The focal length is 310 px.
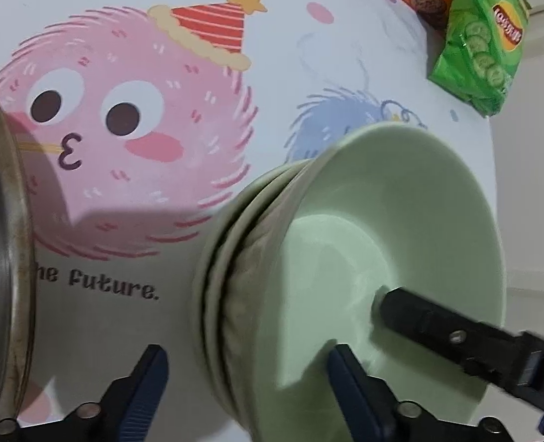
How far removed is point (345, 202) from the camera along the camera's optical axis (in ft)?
0.43

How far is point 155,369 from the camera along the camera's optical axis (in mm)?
92

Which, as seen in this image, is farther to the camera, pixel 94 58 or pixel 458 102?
pixel 458 102

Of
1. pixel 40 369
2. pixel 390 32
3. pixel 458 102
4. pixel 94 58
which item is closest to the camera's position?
pixel 40 369

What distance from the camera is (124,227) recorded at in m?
0.14

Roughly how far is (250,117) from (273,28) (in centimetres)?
8.0

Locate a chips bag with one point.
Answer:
(479, 51)

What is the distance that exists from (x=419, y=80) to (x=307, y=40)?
12.7 centimetres

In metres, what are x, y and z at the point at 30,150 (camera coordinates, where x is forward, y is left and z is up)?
(0.118, 0.121, 0.042)

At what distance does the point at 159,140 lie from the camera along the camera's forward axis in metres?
0.15

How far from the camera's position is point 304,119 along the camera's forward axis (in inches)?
7.40

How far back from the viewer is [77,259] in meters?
0.13

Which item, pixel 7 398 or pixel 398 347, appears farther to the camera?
pixel 398 347

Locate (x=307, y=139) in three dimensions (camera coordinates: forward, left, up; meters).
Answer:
(0.187, -0.022, 0.052)

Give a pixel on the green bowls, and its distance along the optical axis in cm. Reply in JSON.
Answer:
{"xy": [347, 279], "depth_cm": 13.4}

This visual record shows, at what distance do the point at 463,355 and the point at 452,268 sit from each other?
0.05 m

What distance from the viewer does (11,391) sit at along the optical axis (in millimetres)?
63

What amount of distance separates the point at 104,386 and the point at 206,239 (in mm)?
95

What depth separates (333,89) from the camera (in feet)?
0.66
